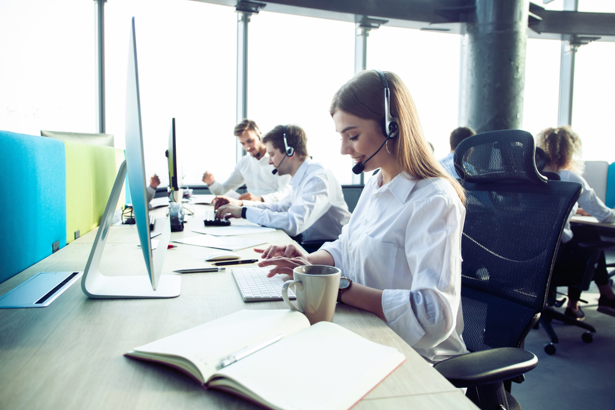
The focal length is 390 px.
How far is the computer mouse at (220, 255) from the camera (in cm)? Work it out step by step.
Edge pixels: (204, 258), (239, 255)
Actual size across the line of sight: about 11.0 cm
Size in pixels = sqrt((239 - 204)^2 + (258 - 255)^2) = 35 px
Depth = focal length * actual size / size in pixels = 390 * 11.0 / 35 = 122.6 cm
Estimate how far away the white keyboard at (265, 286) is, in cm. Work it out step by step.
Edge pixels: (231, 268), (295, 298)
Actual size across the line of sight: about 17.3 cm
Size in pixels = sqrt((295 - 231)^2 + (298 - 268)^2) = 71 px
Depth = focal length * actual size / size in pixels = 390 * 17.3 / 71 = 95.0 cm
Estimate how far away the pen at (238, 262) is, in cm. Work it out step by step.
Edge pixels: (213, 264), (258, 260)
Actual size across the line of sight: about 13.7 cm
Size in pixels = sqrt((258 - 213)^2 + (264 - 260)^2) = 45 px
Depth = focal length * actual size / size in pixels = 390 * 13.7 / 45 = 118.7 cm
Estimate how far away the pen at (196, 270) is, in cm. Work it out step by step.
Edge pixels: (173, 271), (225, 268)
Actual size across the line of sight: about 14.7 cm
Size in pixels = sqrt((225 - 173)^2 + (271 - 268)^2) = 52 px
Depth = focal length * actual size / size in pixels = 390 * 14.7 / 52 = 110.2 cm
